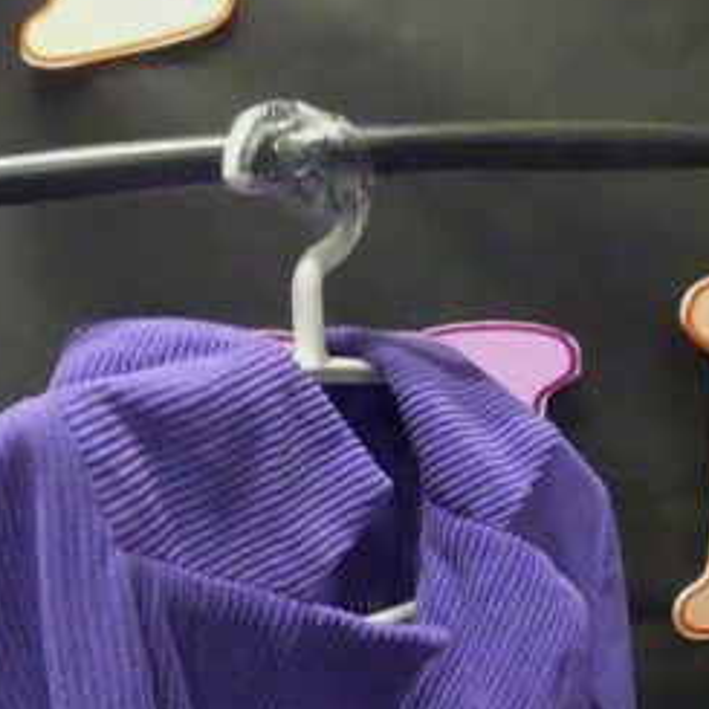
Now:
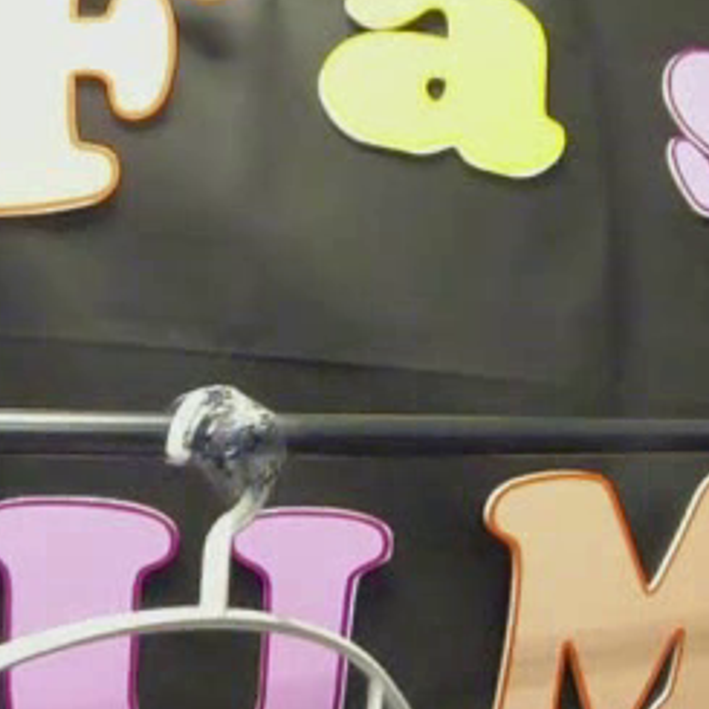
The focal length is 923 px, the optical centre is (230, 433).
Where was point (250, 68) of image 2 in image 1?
out of view
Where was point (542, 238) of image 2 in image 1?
[705, 26]
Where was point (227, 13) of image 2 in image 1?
out of view
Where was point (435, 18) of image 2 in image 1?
out of view
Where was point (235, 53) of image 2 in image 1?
out of view
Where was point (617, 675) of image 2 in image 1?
out of view
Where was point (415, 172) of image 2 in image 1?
out of view
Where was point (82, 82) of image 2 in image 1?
out of view
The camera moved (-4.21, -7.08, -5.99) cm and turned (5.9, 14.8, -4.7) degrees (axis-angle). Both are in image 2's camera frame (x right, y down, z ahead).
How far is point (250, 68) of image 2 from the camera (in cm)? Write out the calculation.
In image 1: out of view, so can't triangulate
Depth by eye ≈ 71.3 cm
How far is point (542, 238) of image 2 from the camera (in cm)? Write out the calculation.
In image 1: (705, 26)
Lens distortion: too large to triangulate
Depth by eye ≈ 72.2 cm
